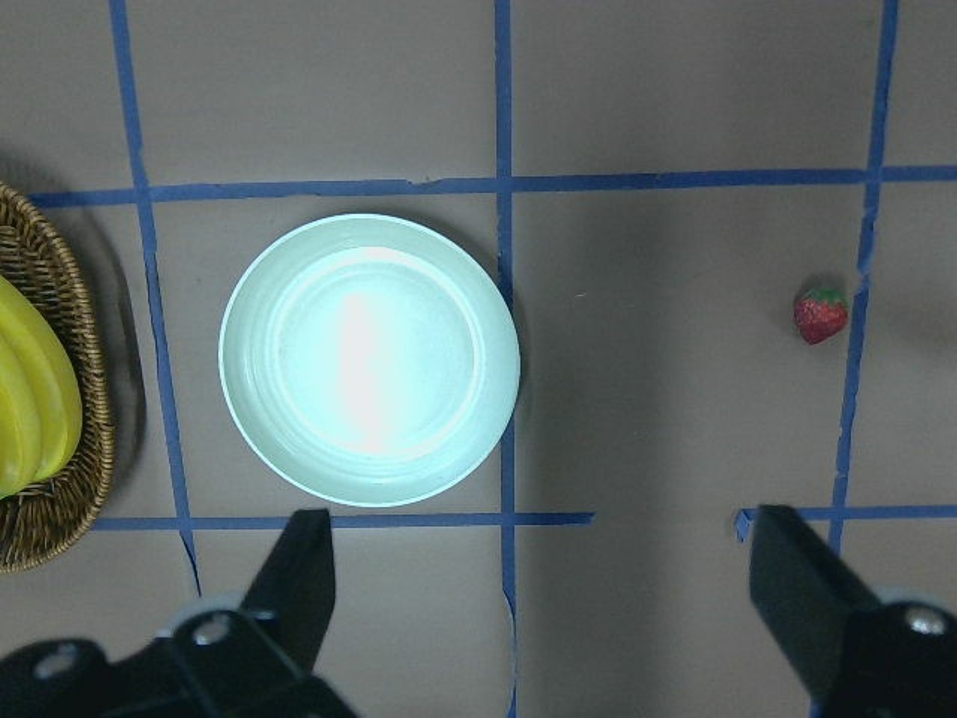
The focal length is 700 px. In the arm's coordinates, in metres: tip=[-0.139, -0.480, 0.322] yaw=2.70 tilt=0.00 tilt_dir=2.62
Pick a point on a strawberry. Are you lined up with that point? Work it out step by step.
Strawberry: pixel (823, 307)
Spot straight below the gripper: (515, 316)
Offset right in the image ~ 0.193 m
Offset up in the image ~ 0.007 m
Image right, in the arm's axes = (cos(yaw), sin(yaw)) = (cos(2.70), sin(2.70)) = (-0.904, 0.427)
Image up, in the arm's axes = (-sin(yaw), cos(yaw)) = (-0.427, -0.904)
Move = offset right * image right + offset up * image up = 0.193 * (-0.904, 0.427) + 0.007 * (-0.427, -0.904) = (-0.177, 0.076) m
Goal = tip + move = (-0.139, -0.480) + (-0.177, 0.076) = (-0.316, -0.404) m
Distance to move = sqrt((-0.177)**2 + 0.076**2) = 0.193 m
Lined up (within 0.02 m)? 0.193 >= 0.02, so no
